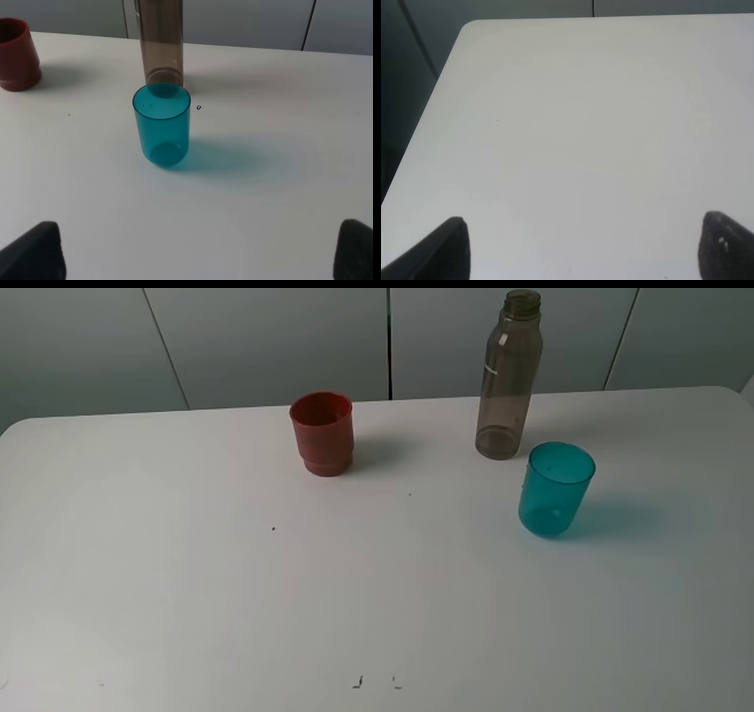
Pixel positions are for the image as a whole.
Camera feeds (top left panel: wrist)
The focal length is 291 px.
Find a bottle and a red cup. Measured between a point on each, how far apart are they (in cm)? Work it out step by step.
Bottle: pixel (160, 44), depth ≈ 44.6 cm
Red cup: pixel (18, 54), depth ≈ 46.8 cm
Difference across the image ≈ 22.8 cm
Depth difference = 46.8 - 44.6 = 2.2 cm
Distance = √(difference across the image² + depth difference²) = √(22.8² + 2.2²) = 22.9 cm
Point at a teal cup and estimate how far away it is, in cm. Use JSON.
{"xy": [162, 125], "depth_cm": 35.3}
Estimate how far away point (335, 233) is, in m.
0.348
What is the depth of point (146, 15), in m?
0.419
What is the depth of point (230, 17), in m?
0.657
